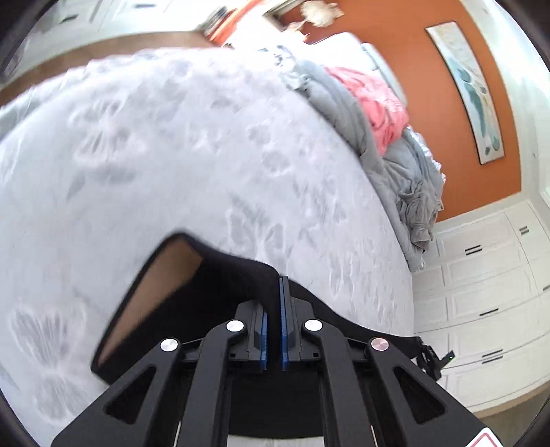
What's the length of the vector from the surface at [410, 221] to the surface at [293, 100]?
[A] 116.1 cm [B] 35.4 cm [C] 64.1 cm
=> [A] 116.1 cm
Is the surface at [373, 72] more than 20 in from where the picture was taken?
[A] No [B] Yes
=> [B] Yes
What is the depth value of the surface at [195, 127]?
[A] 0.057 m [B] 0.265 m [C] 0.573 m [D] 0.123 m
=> [B] 0.265 m
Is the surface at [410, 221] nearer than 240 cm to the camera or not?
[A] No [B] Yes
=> [B] Yes
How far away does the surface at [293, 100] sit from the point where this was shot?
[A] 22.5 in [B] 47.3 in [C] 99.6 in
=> [A] 22.5 in
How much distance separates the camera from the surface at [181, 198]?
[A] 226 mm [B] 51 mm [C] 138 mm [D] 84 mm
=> [A] 226 mm
